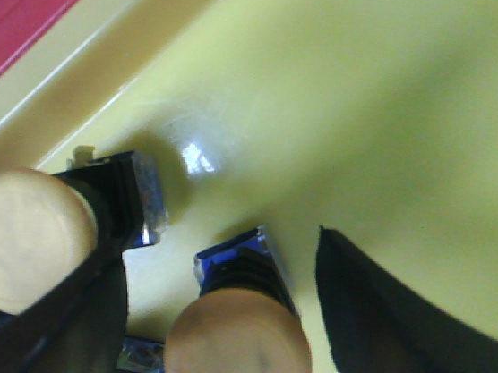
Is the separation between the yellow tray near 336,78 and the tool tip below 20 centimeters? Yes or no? Yes.
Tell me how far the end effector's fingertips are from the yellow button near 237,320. 1.4 centimeters.
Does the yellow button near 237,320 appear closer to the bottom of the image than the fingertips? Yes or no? Yes.
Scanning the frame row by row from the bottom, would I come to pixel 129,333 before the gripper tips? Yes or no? Yes.
